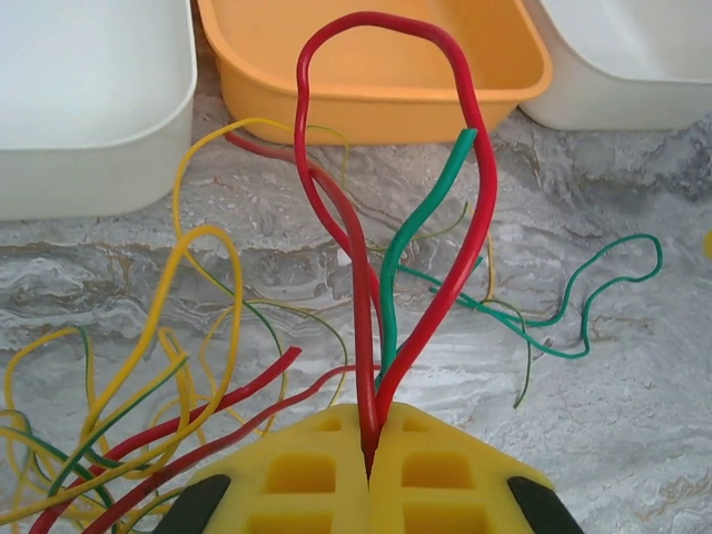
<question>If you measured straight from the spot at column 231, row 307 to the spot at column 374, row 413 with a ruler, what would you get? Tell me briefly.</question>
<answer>Looks like 0.188 metres.</answer>
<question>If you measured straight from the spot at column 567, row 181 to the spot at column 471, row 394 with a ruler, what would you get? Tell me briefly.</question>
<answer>Looks like 0.221 metres.</answer>
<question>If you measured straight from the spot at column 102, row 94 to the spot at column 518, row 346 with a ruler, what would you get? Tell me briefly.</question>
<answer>Looks like 0.320 metres.</answer>
